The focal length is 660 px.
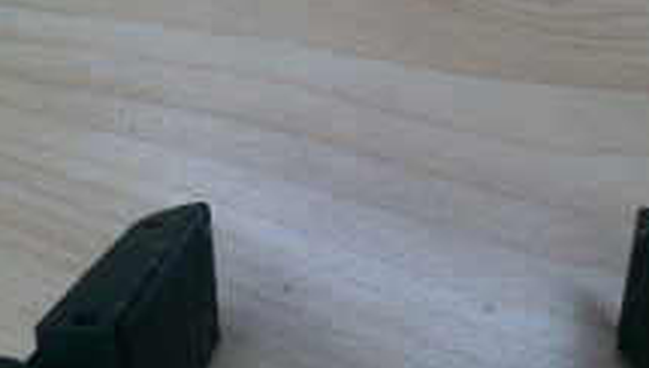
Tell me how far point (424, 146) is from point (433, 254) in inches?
0.88

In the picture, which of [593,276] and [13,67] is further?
[13,67]

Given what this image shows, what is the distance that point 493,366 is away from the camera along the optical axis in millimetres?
100

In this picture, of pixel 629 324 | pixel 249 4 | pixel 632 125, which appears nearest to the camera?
pixel 629 324

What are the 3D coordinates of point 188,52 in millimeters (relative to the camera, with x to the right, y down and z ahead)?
(-27, -26, 137)

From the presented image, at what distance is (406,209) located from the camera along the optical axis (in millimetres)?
115

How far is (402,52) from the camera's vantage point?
13.5 cm

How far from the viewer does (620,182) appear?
0.116m

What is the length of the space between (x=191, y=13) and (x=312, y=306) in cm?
7.1

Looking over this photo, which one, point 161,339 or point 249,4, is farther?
point 249,4

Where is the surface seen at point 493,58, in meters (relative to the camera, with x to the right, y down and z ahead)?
(0.034, -0.025, 0.132)

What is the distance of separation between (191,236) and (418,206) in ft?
0.155

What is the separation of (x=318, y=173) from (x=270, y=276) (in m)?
0.022

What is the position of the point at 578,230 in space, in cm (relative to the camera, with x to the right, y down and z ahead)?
(4.4, 0.8, 11.1)

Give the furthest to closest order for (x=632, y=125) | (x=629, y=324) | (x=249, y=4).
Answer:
(x=249, y=4) > (x=632, y=125) > (x=629, y=324)

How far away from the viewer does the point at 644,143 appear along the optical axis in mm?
120

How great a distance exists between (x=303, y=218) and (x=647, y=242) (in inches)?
2.22

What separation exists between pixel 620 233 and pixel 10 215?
0.352ft

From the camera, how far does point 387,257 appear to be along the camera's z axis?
0.363 ft

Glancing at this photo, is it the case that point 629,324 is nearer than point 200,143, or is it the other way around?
point 629,324

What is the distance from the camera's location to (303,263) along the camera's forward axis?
0.111 m

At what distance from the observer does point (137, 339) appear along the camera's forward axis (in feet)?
0.209

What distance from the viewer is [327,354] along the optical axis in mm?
103
